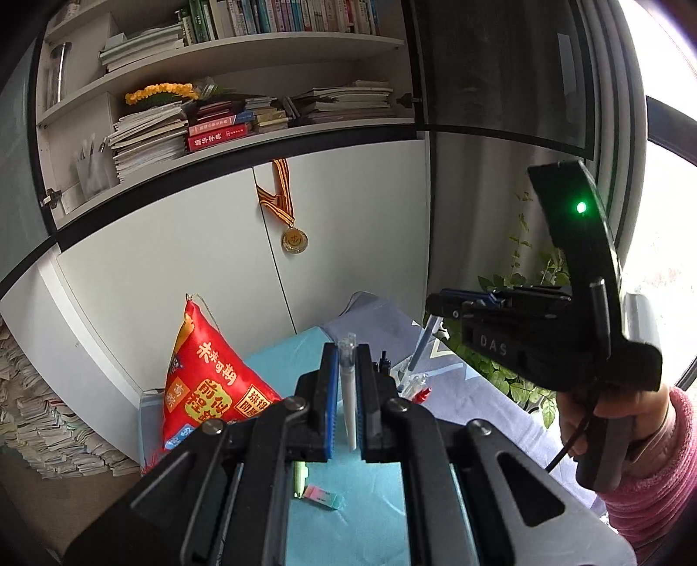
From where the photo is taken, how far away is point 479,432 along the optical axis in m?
0.062

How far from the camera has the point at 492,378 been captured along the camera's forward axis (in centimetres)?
58.2

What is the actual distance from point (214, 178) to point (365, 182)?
0.382 meters

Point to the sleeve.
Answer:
(654,475)

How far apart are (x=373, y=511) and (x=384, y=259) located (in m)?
0.705

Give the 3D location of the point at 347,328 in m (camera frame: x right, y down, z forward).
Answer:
(-0.005, 0.088, 0.519)

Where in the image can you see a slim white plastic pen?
(347, 392)

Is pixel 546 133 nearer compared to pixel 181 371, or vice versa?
pixel 181 371

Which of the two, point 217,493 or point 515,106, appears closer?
point 217,493

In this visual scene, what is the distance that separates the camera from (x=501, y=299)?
0.585ft

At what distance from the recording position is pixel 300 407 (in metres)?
0.077

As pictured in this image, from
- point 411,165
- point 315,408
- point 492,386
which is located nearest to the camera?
point 315,408

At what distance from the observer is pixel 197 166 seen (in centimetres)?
45.4

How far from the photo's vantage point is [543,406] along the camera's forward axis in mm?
447

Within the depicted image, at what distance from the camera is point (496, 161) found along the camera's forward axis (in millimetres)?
614

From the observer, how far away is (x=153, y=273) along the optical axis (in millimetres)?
474

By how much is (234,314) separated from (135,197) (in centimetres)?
38.0

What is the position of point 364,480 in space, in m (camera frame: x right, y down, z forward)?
(0.019, 0.252, 0.277)

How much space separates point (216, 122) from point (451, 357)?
0.646 meters
